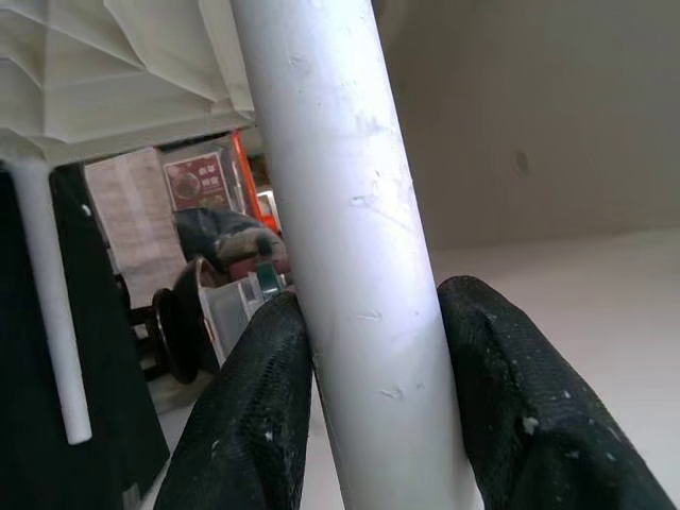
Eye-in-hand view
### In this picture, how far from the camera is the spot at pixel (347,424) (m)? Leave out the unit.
0.078

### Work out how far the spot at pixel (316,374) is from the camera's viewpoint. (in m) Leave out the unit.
0.084

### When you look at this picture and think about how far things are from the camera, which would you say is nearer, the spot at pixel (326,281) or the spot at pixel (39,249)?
spot at pixel (326,281)

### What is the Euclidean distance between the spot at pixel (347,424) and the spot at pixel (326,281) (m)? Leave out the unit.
0.026

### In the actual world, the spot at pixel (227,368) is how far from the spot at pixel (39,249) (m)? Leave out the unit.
0.595

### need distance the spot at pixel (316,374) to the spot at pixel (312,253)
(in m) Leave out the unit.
0.024

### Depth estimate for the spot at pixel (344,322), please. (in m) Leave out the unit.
0.077

